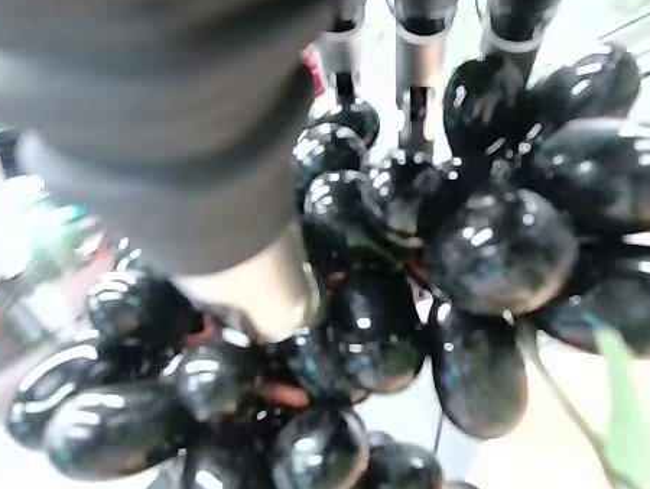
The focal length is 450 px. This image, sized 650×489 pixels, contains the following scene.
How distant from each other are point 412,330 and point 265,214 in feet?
0.161

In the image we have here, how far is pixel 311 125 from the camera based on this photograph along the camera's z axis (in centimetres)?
15.5

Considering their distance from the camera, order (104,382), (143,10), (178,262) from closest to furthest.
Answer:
(143,10), (178,262), (104,382)

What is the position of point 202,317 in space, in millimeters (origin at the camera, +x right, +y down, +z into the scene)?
(-30, 18, 117)

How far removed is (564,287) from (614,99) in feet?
0.153

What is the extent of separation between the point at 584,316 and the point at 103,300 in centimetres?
10.4

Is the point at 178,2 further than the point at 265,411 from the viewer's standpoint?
No

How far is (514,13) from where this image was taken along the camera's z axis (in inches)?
3.79

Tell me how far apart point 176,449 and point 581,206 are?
9.6 centimetres

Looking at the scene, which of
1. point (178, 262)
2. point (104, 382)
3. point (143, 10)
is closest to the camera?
point (143, 10)

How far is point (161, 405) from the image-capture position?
96 millimetres

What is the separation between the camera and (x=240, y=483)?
0.315 feet

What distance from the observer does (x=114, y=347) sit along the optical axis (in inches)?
4.38

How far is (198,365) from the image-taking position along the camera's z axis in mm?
98

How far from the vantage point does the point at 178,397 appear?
98mm

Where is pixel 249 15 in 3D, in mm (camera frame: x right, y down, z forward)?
(-8, -26, 52)

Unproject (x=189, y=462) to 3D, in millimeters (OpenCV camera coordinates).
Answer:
(-28, 45, 99)

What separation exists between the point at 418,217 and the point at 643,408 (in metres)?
0.059

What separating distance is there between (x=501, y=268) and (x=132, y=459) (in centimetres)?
7.9

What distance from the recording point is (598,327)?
8.4 centimetres

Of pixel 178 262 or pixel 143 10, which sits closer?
pixel 143 10

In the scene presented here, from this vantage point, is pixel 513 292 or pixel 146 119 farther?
pixel 513 292

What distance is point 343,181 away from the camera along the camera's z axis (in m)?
0.113
